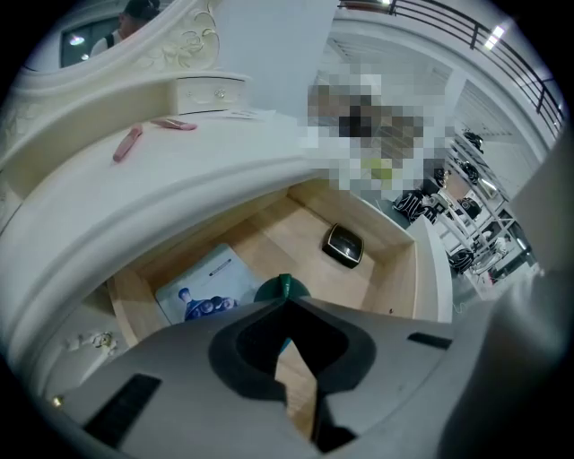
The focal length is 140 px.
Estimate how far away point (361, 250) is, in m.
0.216
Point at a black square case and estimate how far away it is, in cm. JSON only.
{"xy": [343, 246], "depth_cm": 21.4}
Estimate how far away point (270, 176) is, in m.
0.092
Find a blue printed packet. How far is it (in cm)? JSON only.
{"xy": [202, 288], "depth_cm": 14.1}
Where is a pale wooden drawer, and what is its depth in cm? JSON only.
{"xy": [395, 268], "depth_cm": 18.8}
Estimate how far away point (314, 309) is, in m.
0.079
